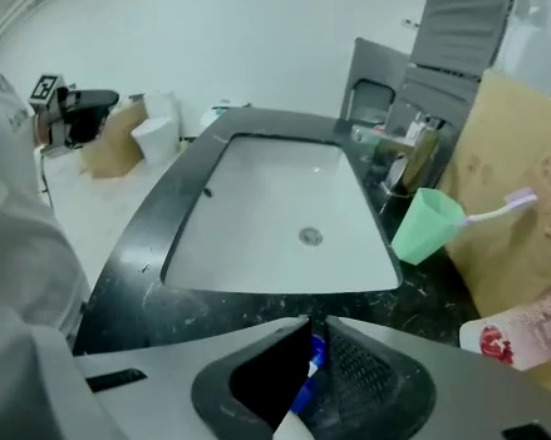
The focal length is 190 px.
larger camera distance point 188,68 or point 301,191: Point 188,68.
point 172,320 depth: 17.8 cm.
further back: point 314,63 or point 236,187: Point 314,63.
